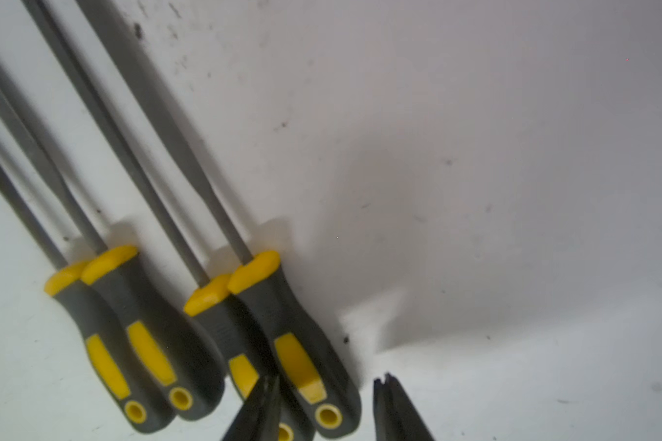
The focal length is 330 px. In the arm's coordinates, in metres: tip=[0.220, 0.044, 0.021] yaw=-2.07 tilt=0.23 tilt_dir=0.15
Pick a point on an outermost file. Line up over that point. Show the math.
Outermost file: pixel (295, 342)
Spot straight below the gripper: (321, 392)
Offset right in the image ~ -0.009 m
Offset up in the image ~ 0.014 m
Image right, in the arm's axes = (cos(yaw), sin(yaw)) = (cos(-2.07), sin(-2.07)) = (-0.479, -0.878)
Image up, in the arm's axes = (-sin(yaw), cos(yaw)) = (0.878, -0.479)
Move = offset right * image right + offset up * image up = -0.009 * (-0.479, -0.878) + 0.014 * (0.878, -0.479) = (0.017, 0.001) m
New position = tip + move = (0.220, 0.044) + (0.017, 0.001) = (0.237, 0.045) m
Length of the move = sqrt(0.017**2 + 0.001**2) = 0.017 m
Lined up before moving (within 0.02 m)? 0.017 < 0.02, so yes
